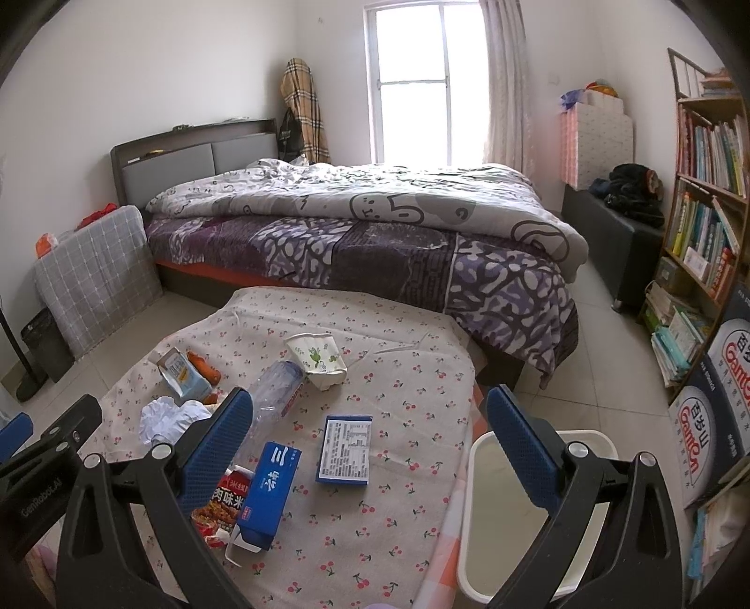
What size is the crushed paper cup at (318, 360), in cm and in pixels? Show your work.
True span: about 8.6 cm
Opposite edges: (305, 333), (331, 386)
Span in the image = sqrt((331 - 305)^2 + (386 - 333)^2) = 59 px
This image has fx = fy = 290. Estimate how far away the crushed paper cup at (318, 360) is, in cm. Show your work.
Distance from the camera = focal length * true span / span in the image = 290 * 8.6 / 59 = 42.3 cm
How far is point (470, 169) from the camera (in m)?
1.50
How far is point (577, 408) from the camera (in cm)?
60.4
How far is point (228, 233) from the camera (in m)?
0.86
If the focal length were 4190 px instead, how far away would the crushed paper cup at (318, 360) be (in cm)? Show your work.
Distance from the camera = focal length * true span / span in the image = 4190 * 8.6 / 59 = 610.7 cm
